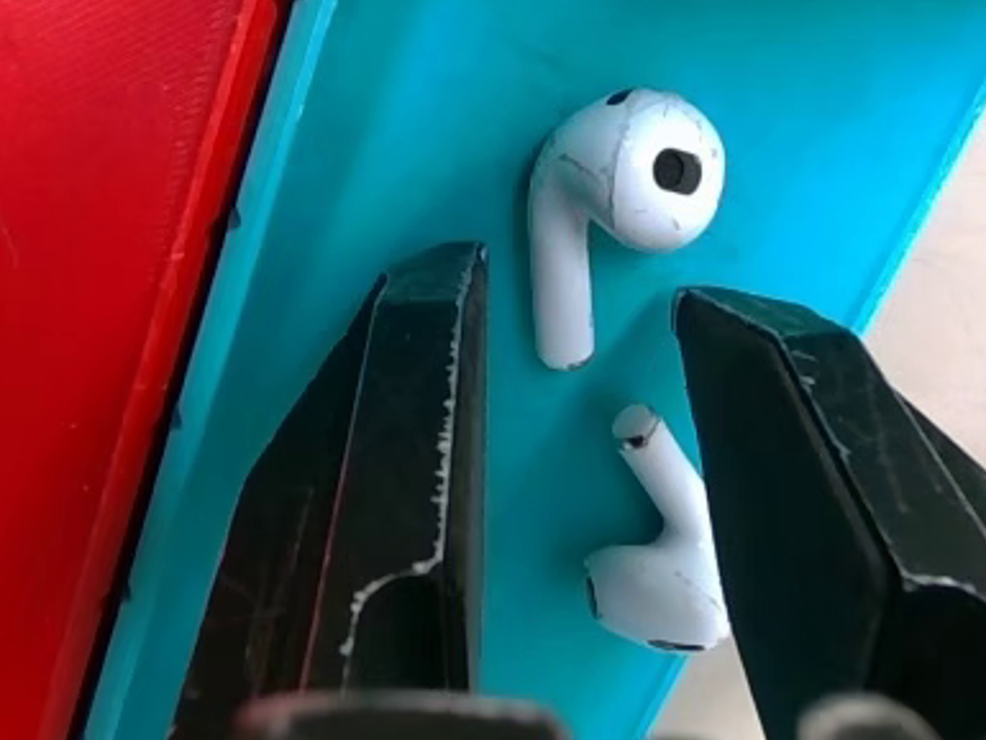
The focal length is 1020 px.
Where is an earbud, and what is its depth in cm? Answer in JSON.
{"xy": [638, 160], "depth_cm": 9.1}
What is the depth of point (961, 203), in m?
0.113
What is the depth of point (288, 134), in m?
0.073
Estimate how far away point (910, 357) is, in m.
0.120
